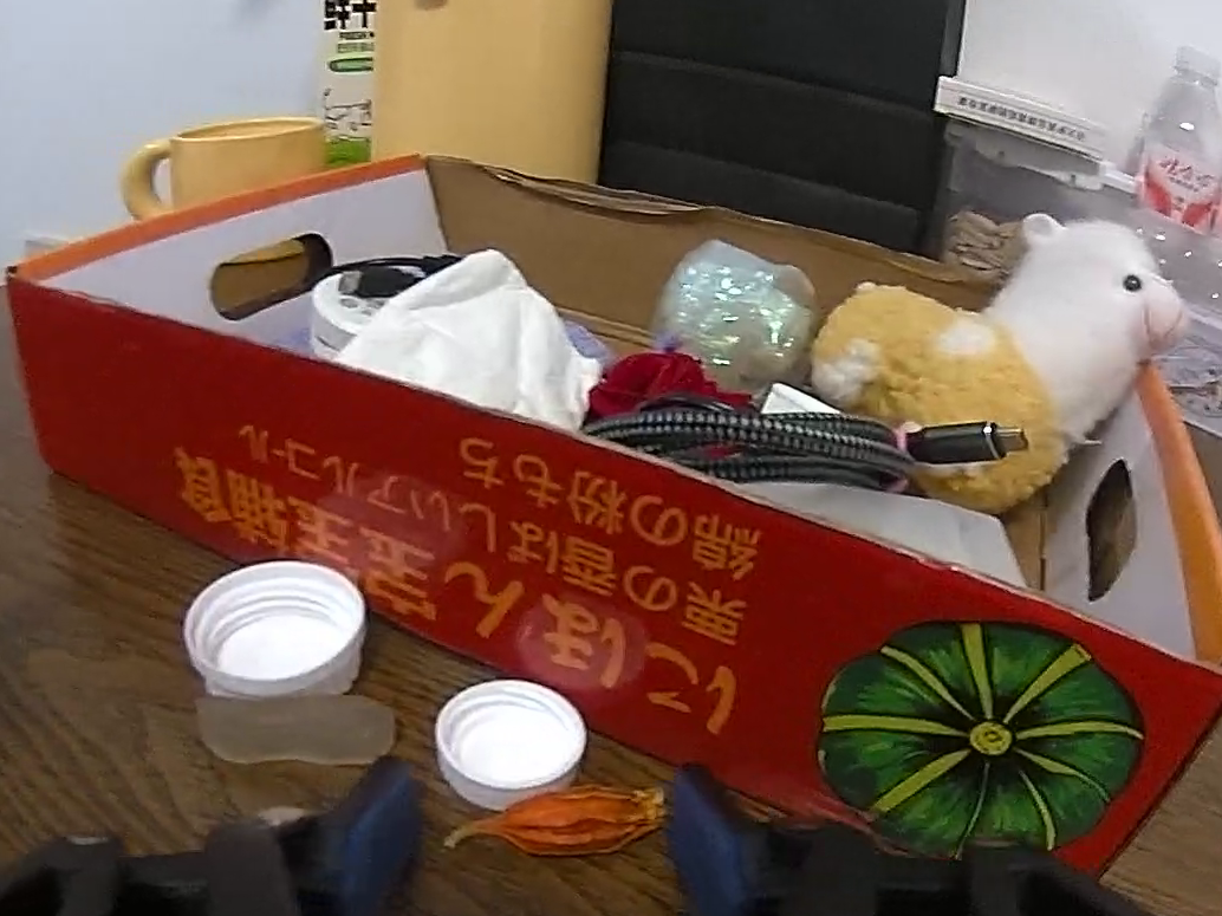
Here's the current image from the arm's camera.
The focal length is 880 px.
<question>To crop the small cap at (512, 742) out of the photo while keeping the white-and-yellow plush alpaca at (1050, 358), which edge should you trim from: top or bottom?</question>
<answer>Bottom.</answer>
<question>To centre the white-and-yellow plush alpaca at (1050, 358) by extending the frame, which side should I extend, left or right?</question>
<answer>Right.</answer>
<question>If a robot misplaced the white-and-yellow plush alpaca at (1050, 358) onto the dried orange bud at (571, 823)'s location, which direction in the image fixes it, left or right?</question>
<answer>Right.</answer>
